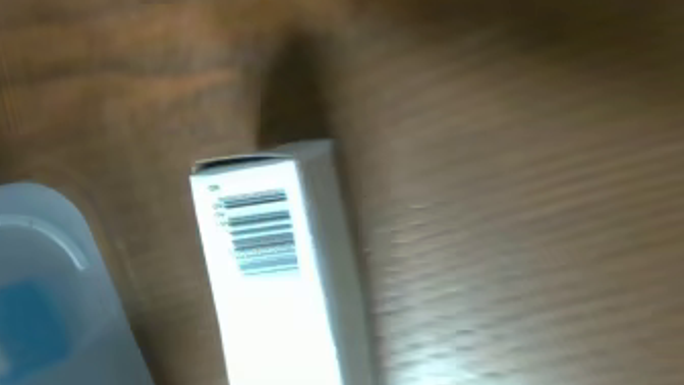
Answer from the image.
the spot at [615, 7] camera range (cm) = 17.0
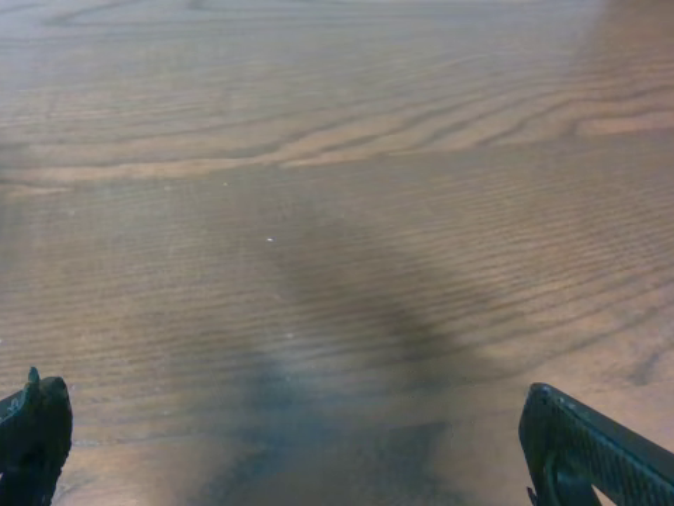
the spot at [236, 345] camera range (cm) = 22.7
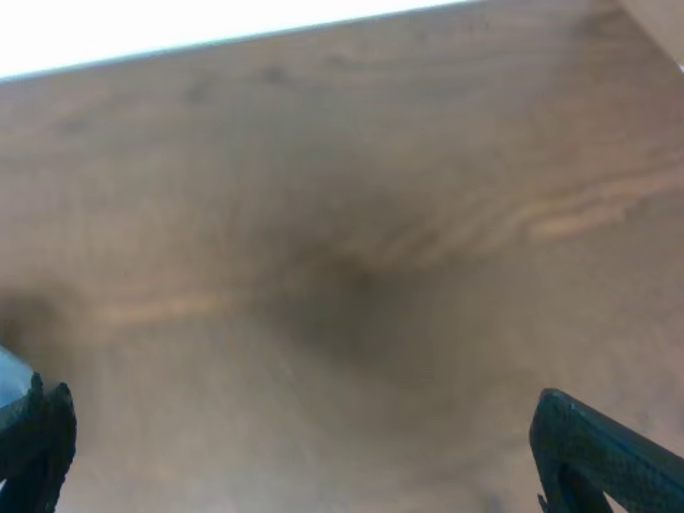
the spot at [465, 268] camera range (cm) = 41.1
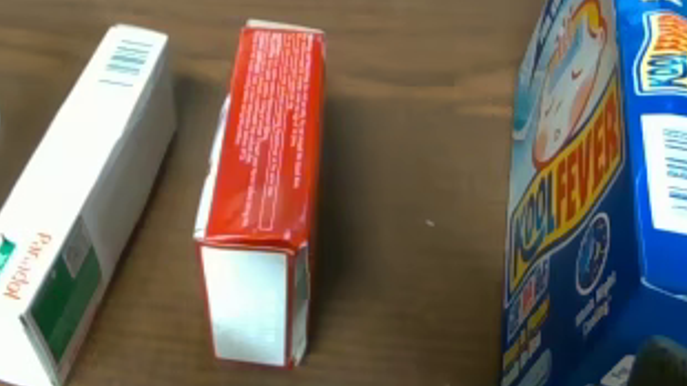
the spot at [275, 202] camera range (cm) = 19.1
